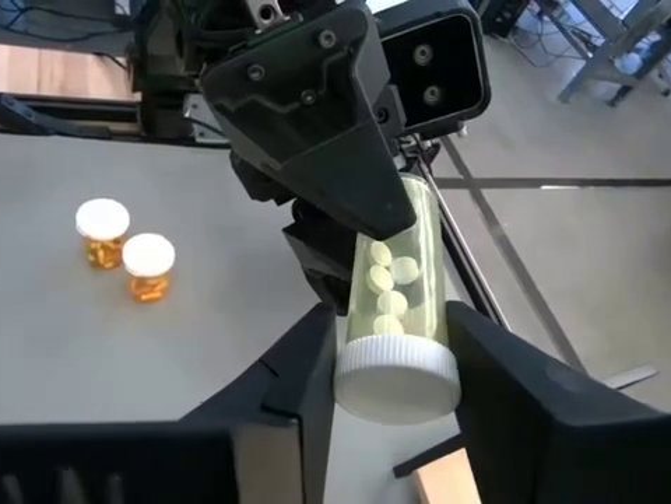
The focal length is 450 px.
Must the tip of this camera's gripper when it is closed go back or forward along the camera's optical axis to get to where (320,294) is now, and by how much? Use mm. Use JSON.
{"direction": "forward", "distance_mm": 112}

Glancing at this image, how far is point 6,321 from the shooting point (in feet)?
1.400

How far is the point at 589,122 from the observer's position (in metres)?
3.047

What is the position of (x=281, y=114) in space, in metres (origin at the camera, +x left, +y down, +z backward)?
(0.016, -0.043, -0.141)

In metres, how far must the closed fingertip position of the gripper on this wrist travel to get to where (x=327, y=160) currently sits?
0.048

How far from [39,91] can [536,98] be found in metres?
3.079

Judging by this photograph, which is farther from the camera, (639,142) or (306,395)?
(639,142)

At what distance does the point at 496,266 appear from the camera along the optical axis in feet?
6.345

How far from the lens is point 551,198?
2379 millimetres

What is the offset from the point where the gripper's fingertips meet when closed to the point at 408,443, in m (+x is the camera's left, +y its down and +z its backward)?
(-0.063, 0.186, -0.372)

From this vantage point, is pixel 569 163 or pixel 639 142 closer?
pixel 569 163

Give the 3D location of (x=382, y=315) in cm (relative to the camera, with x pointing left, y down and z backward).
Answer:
(-1.0, 1.3, -9.6)

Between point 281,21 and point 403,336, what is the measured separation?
111mm

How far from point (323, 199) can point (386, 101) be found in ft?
0.306

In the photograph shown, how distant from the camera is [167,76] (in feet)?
1.610

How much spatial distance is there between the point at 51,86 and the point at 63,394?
40.5 centimetres

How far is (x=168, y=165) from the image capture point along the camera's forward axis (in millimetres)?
584

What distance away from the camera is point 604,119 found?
3.160 metres

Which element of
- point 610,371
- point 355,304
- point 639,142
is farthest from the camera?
point 639,142

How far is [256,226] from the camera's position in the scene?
1.890ft

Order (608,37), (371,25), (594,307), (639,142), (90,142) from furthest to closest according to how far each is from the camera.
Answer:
(639,142) > (608,37) > (594,307) > (90,142) > (371,25)

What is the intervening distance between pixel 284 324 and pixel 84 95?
0.402m

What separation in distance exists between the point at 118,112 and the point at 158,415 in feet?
1.265

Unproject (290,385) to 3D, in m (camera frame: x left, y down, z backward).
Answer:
(0.007, 0.020, -0.067)

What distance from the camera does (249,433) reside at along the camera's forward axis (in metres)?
0.043

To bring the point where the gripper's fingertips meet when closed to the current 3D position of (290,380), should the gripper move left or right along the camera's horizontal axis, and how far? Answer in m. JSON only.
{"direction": "left", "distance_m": 0.022}
